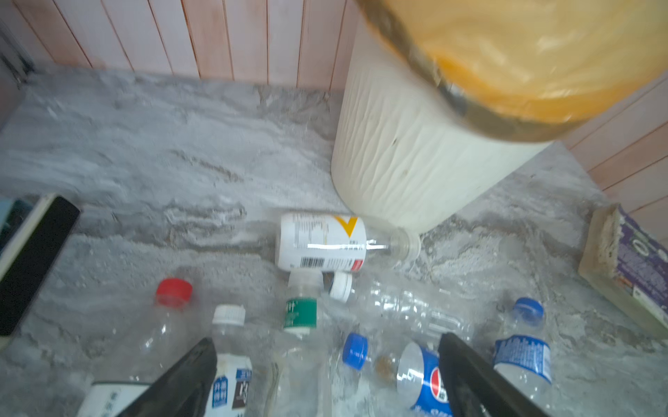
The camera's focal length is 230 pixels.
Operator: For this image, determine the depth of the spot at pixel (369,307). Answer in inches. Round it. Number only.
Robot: 12
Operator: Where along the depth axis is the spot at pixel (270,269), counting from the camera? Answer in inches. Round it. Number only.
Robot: 12
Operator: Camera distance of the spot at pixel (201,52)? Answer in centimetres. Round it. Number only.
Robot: 45
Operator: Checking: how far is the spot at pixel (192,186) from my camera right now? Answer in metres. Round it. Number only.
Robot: 0.34
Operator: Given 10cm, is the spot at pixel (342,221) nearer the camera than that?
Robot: no
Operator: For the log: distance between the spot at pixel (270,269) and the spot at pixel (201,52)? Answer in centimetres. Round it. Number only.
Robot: 42
